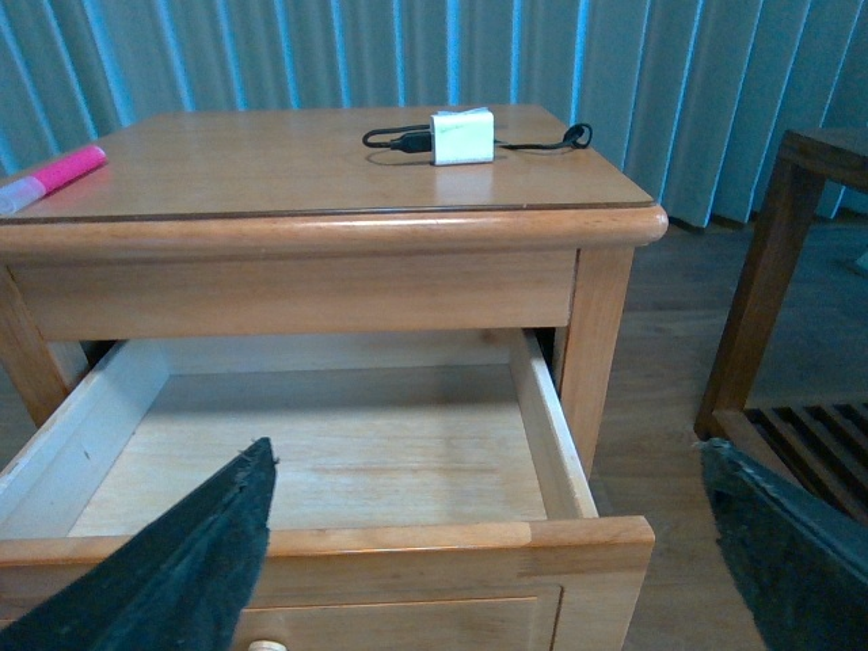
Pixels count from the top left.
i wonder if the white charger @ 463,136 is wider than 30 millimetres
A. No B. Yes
B
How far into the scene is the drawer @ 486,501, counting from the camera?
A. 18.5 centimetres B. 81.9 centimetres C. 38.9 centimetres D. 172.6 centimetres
C
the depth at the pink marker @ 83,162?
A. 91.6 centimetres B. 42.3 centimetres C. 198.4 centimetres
B
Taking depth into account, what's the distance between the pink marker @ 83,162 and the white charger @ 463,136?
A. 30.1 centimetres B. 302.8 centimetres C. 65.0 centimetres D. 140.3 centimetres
A
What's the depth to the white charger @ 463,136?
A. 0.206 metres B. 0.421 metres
B
